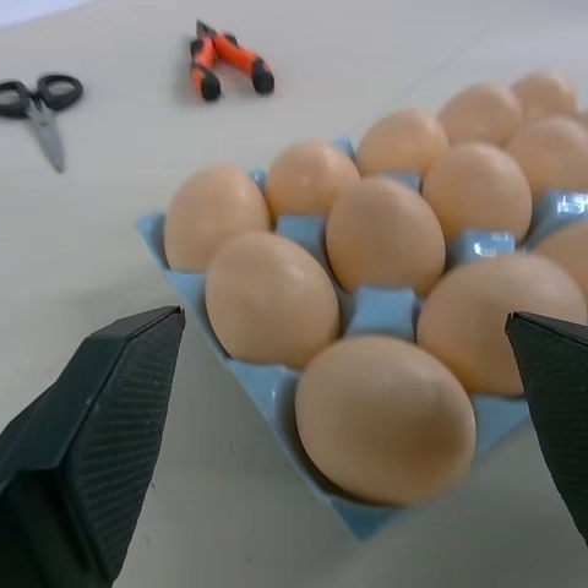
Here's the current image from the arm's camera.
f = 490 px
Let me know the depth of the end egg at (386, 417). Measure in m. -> 0.108 meters
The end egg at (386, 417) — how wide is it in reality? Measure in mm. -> 43 millimeters
